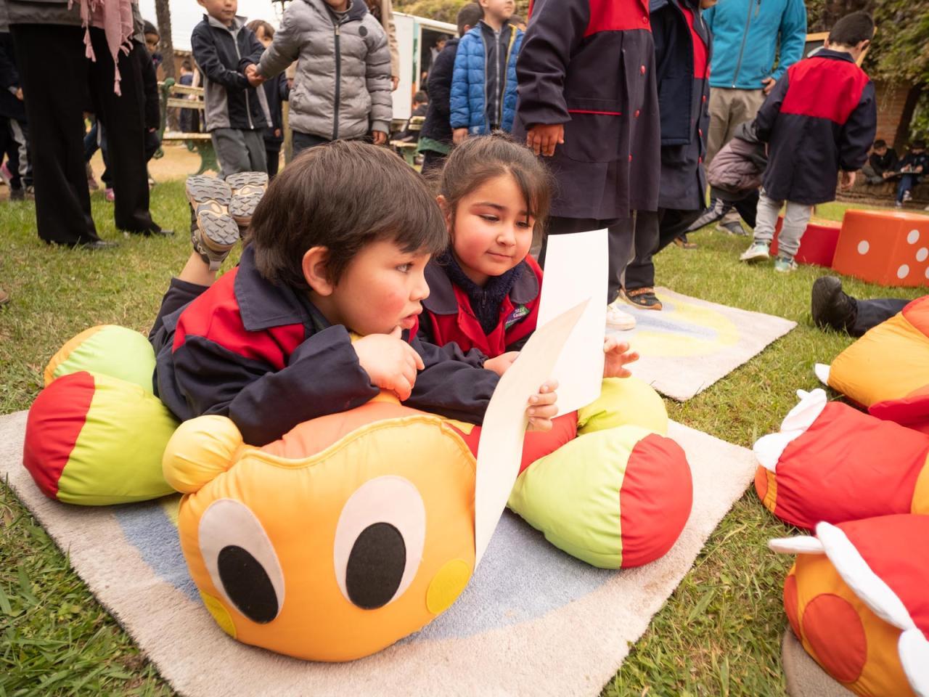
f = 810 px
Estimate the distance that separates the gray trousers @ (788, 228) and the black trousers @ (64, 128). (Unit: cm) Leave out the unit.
306.8
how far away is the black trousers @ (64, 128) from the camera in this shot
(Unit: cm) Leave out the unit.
282.1
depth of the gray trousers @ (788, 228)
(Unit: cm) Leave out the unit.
377.9
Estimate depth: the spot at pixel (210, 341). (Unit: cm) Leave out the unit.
131.7
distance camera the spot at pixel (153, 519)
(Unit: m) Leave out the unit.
1.491
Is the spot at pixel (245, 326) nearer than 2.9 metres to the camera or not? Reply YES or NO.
YES
